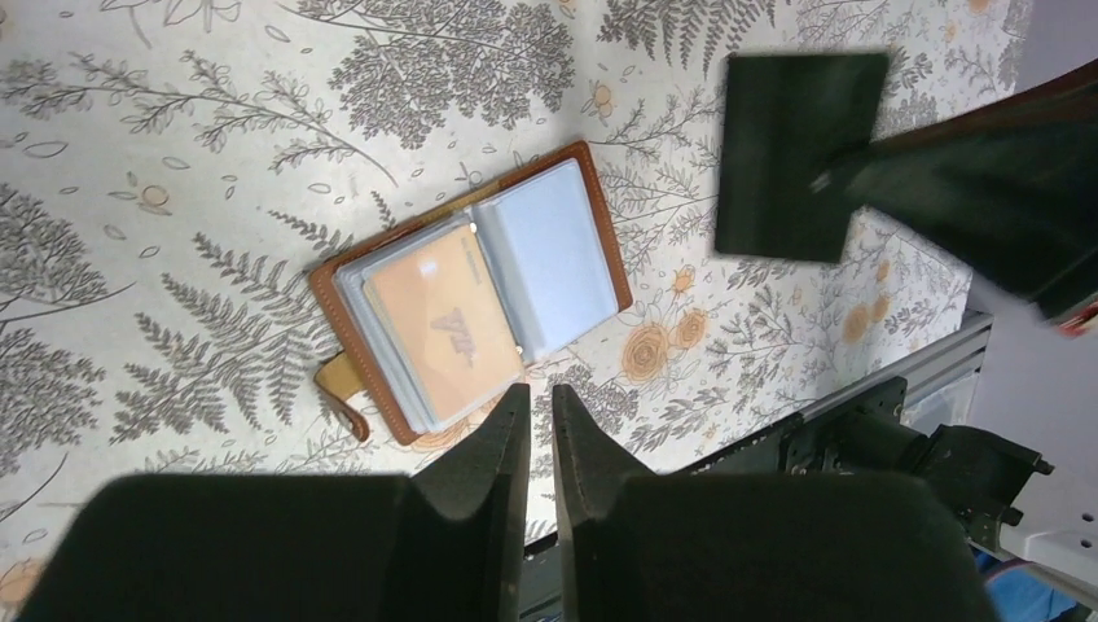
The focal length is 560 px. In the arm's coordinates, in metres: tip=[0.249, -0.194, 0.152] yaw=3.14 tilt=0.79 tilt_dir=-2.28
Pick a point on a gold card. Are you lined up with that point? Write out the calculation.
Gold card: at (433, 297)
Where the gripper would land if lowered vertically: (394, 289)
Error right in the image ≈ 0.019 m
Error up in the image ≈ -0.007 m
Image right, in the arm's axes = (cos(yaw), sin(yaw)) = (cos(3.14), sin(3.14)) = (-1.000, 0.002)
Image up, in the arm's axes = (-sin(yaw), cos(yaw)) = (-0.002, -1.000)
Move = error right × image right + error up × image up = 0.019 × (-1.000, 0.002) + (-0.007) × (-0.002, -1.000) = (-0.019, 0.007) m
Goal = tip + move = (0.249, -0.194) + (-0.019, 0.007) = (0.230, -0.187) m
Length of the move = √((-0.019)² + 0.007²) = 0.02025 m
Lined up (within 0.02 m)? 0.02025 ≥ 0.02, so no
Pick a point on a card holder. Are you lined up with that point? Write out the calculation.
Card holder: at (558, 180)
Where the gripper would land if lowered vertically: (394, 289)
Error right in the image ≈ 0.092 m
Error up in the image ≈ 0.044 m
Image right, in the arm's axes = (cos(yaw), sin(yaw)) = (cos(3.14), sin(3.14)) = (-1.000, 0.002)
Image up, in the arm's axes = (-sin(yaw), cos(yaw)) = (-0.002, -1.000)
Move = error right × image right + error up × image up = 0.092 × (-1.000, 0.002) + 0.044 × (-0.002, -1.000) = (-0.092, -0.044) m
Goal = tip + move = (0.249, -0.194) + (-0.092, -0.044) = (0.157, -0.238) m
Length of the move = √((-0.092)² + (-0.044)²) = 0.102 m
Lined up (within 0.02 m)? 0.102 ≥ 0.02, so no
